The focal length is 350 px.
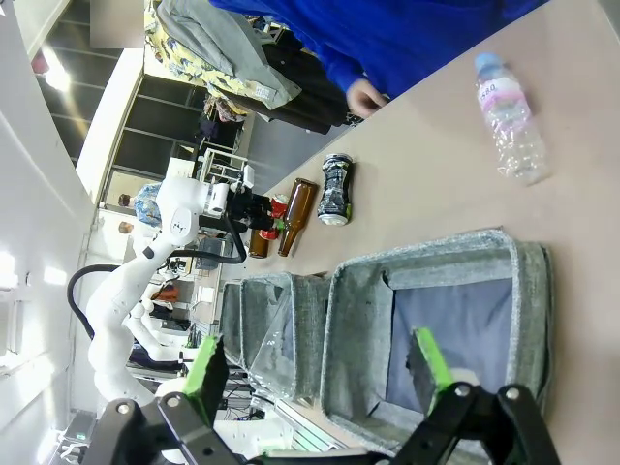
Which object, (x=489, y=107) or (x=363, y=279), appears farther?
(x=363, y=279)

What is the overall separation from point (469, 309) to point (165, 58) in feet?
4.732

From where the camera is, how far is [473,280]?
0.358m

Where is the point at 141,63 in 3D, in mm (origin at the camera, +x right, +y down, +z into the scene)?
(-2655, -2781, 4586)

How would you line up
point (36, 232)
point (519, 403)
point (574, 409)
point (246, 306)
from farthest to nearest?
point (36, 232), point (246, 306), point (574, 409), point (519, 403)

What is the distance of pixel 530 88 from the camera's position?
1.068ft

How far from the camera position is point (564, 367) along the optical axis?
0.243 meters

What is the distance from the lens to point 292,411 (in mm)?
1011

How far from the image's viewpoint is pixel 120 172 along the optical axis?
4.845 meters

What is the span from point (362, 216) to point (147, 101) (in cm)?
562.5

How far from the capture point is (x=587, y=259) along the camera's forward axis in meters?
0.246

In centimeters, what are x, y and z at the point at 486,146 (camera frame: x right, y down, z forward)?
(21.7, -11.4, 38.2)

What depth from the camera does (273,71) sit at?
1.130 metres

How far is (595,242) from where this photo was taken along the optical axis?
241mm

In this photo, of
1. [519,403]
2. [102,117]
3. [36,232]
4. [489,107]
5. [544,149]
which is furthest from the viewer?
[102,117]

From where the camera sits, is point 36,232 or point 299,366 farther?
point 36,232

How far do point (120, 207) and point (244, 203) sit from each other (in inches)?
186.50

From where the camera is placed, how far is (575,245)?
10.24 inches

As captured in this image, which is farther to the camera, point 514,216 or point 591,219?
point 514,216

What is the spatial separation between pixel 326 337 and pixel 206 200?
0.522 meters

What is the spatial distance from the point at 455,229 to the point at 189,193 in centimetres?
65.0

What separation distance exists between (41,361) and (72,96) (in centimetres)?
349.0

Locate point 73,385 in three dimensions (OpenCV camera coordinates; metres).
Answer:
(-3.594, 2.202, 4.116)
